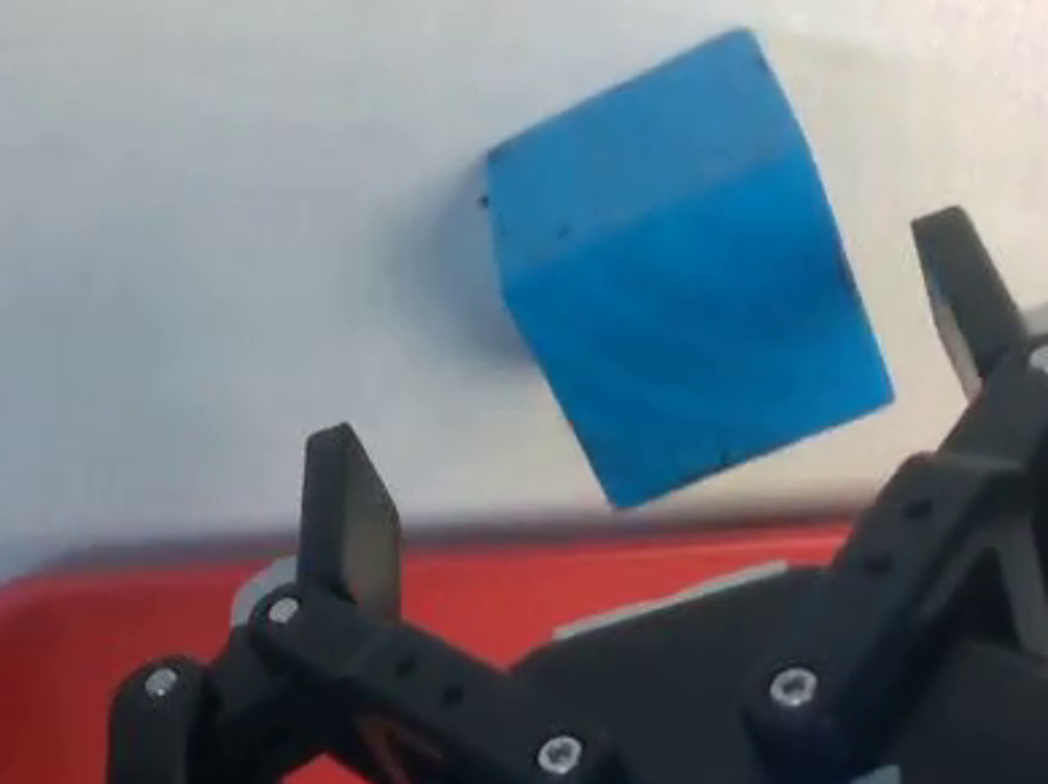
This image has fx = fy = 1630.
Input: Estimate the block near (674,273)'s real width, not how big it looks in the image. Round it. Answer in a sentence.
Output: The physical width of the block near (674,273) comes out to 0.05 meters.
